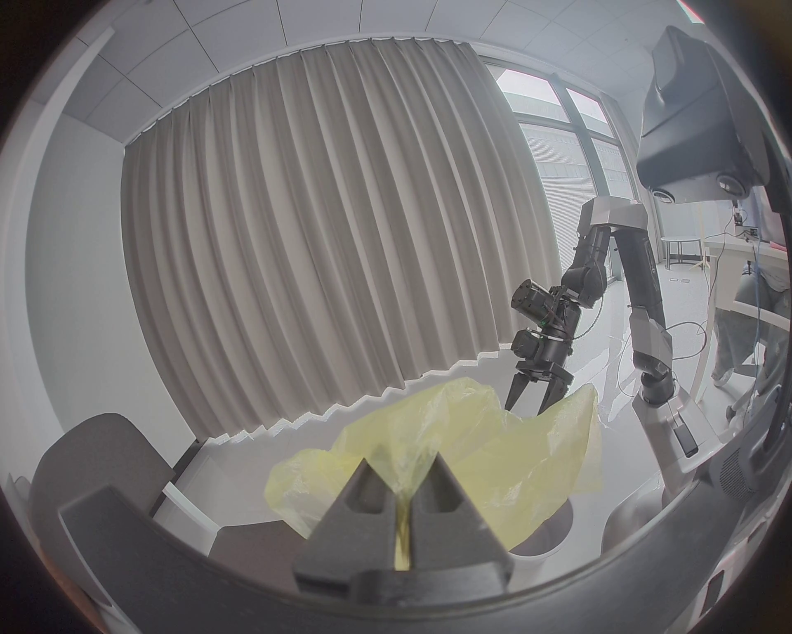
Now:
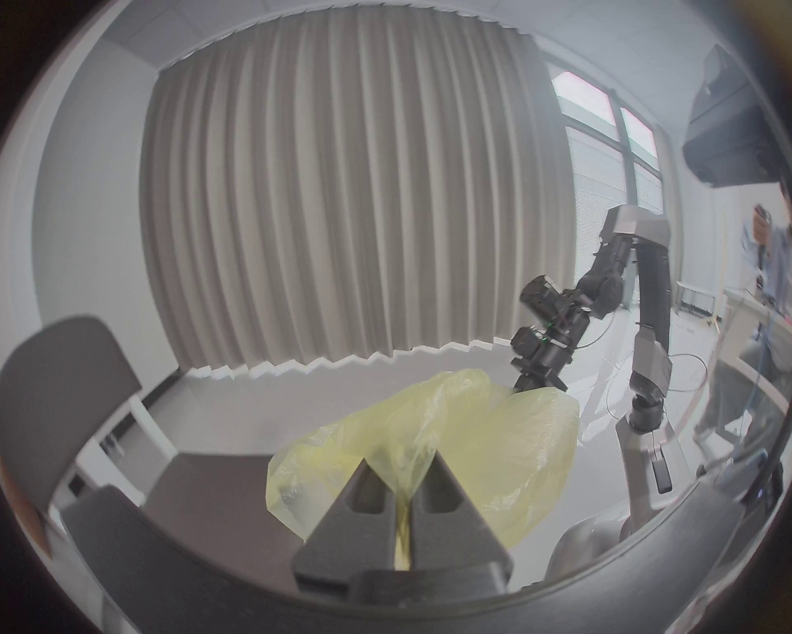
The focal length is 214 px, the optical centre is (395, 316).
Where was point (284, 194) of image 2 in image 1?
[268, 254]
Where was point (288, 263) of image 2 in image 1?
[285, 319]
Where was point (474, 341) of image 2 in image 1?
[481, 353]
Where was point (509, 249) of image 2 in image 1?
[491, 257]
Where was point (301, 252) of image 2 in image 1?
[295, 307]
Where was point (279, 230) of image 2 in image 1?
[270, 290]
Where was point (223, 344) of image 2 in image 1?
[237, 408]
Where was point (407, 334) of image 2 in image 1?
[414, 362]
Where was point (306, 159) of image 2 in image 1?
[281, 216]
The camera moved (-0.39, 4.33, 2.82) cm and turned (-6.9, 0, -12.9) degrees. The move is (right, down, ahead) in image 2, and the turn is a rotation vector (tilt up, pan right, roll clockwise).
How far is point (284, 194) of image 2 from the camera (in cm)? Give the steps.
Same point in image 1: (268, 254)
Lens distortion: too large to triangulate
Depth ~ 111.2 cm
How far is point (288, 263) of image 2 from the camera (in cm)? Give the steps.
Same point in image 1: (285, 319)
Lens distortion: too large to triangulate
Depth ~ 123.5 cm
